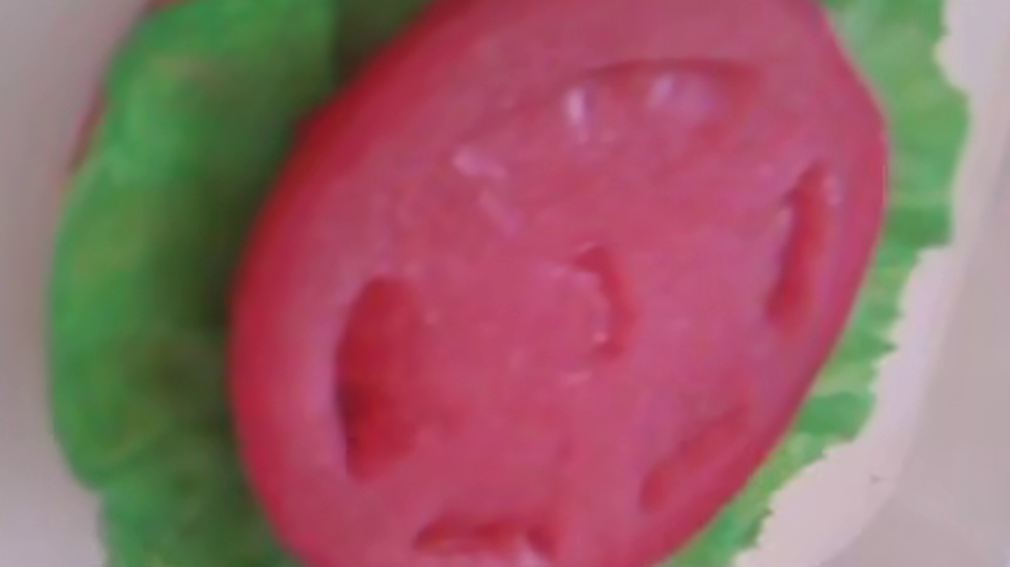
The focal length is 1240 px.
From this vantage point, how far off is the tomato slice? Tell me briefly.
127 millimeters.
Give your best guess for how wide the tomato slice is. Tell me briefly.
Approximately 77 millimeters.
